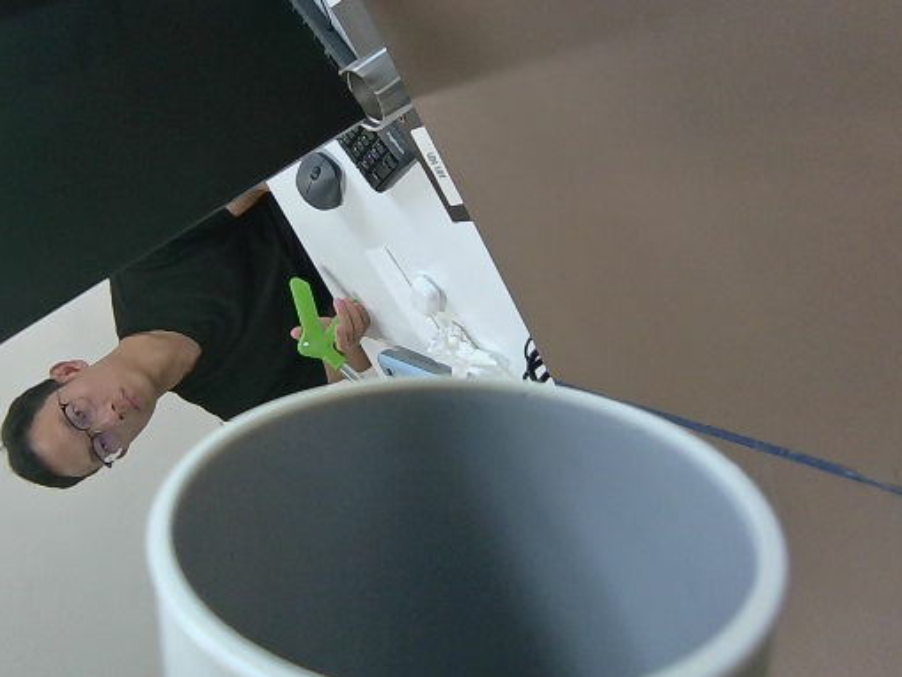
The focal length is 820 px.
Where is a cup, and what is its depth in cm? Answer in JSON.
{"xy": [385, 529], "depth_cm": 15.5}
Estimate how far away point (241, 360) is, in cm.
150.8
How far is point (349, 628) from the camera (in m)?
0.153
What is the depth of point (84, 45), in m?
0.584
